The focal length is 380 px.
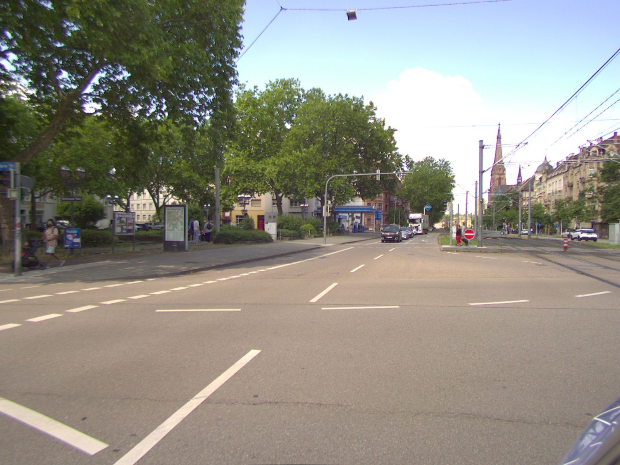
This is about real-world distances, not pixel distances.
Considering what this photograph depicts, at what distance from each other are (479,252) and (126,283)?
721 inches

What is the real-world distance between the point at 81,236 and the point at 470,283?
1979cm

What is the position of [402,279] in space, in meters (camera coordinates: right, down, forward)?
(2.62, 1.29, 11.09)

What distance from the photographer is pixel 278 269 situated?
1394cm

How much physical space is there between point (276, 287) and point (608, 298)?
7163 millimetres

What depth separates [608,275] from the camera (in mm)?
12153

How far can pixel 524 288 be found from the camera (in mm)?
9546

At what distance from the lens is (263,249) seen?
76.1 feet

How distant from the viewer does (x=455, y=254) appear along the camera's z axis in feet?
68.6

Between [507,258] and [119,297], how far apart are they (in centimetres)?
1665

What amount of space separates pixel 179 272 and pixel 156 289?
3.55 m

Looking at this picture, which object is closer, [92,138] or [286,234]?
[286,234]

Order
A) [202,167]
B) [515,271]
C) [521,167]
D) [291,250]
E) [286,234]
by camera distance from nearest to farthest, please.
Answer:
[515,271] → [291,250] → [521,167] → [286,234] → [202,167]

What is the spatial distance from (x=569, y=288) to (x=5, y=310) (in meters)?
12.0

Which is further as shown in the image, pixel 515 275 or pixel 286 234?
pixel 286 234

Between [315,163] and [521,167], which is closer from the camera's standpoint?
[521,167]

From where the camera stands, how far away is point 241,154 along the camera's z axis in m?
54.7

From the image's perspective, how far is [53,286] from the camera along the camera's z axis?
9.75m

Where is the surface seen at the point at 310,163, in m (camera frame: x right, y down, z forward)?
(0.08, -8.53, 49.10)

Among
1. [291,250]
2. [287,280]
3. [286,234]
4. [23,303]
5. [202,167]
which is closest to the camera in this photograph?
[23,303]

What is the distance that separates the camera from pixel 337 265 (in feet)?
50.7

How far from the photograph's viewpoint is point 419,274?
483 inches

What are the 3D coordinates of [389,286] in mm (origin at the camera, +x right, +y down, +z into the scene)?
(1978, 1300, 9719)
